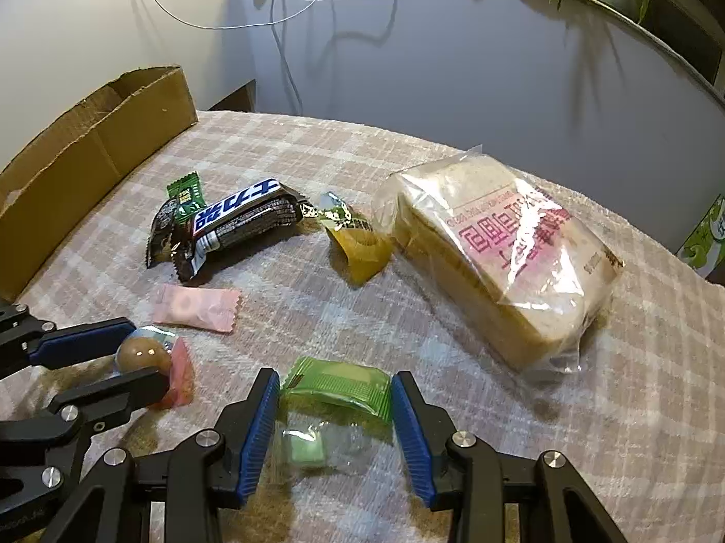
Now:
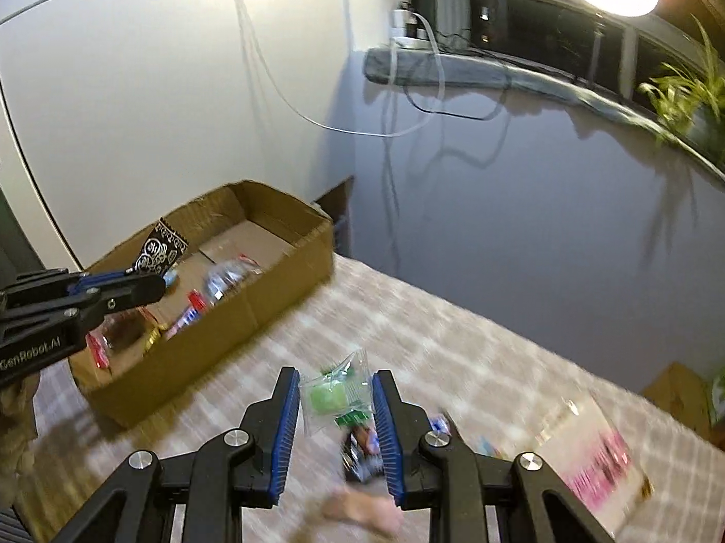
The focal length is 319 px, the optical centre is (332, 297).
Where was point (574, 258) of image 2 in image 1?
[492, 118]
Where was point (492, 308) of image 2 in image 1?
hidden
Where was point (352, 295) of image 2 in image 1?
[212, 131]
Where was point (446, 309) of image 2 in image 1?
[308, 120]
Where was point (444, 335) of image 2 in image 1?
[303, 138]
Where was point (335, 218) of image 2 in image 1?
hidden
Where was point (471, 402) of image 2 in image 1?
[332, 183]
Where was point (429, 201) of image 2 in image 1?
[331, 87]
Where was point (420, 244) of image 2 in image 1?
hidden
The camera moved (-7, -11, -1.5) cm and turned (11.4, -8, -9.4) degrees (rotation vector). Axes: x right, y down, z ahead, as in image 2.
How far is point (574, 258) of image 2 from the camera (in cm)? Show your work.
Same point in image 1: (492, 118)
Lens distortion: too large to triangulate
Estimated depth ~ 51.4 cm
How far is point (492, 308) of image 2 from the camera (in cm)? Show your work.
Same point in image 1: hidden, so can't triangulate
Estimated depth ~ 73.8 cm
